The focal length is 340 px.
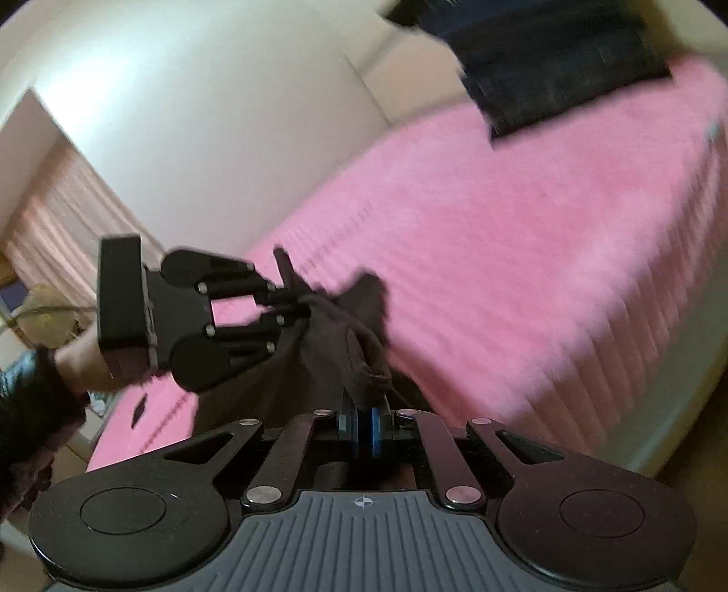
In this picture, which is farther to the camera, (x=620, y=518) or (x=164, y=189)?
(x=164, y=189)

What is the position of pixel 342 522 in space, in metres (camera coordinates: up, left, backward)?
(-0.035, 0.005, -0.050)

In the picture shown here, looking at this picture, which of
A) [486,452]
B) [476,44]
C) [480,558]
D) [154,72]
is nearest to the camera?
[480,558]

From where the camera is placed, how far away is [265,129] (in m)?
1.121

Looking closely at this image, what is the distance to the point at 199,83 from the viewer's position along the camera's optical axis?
945 mm

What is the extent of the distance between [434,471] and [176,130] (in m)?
1.415

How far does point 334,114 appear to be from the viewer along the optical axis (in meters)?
1.179

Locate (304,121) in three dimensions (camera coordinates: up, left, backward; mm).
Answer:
(768, 256, -1155)

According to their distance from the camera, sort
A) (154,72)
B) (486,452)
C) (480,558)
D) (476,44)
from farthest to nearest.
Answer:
(154,72), (476,44), (486,452), (480,558)

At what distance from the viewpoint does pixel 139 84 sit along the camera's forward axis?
33.33 inches

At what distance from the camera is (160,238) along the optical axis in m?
1.164

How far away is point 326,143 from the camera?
4.012 feet

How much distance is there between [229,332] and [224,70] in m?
1.272

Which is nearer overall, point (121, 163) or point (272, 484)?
point (272, 484)

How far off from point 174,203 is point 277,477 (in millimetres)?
1389

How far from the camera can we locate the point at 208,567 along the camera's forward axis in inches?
1.46

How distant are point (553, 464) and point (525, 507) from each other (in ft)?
0.053

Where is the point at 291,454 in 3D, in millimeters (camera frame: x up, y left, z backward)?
(-31, 18, -71)

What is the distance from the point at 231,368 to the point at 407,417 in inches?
7.11

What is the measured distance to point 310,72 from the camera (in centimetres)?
106.7

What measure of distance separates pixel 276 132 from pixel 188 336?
119.4 cm

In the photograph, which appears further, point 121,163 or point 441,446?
point 121,163

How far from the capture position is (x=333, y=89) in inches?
44.39
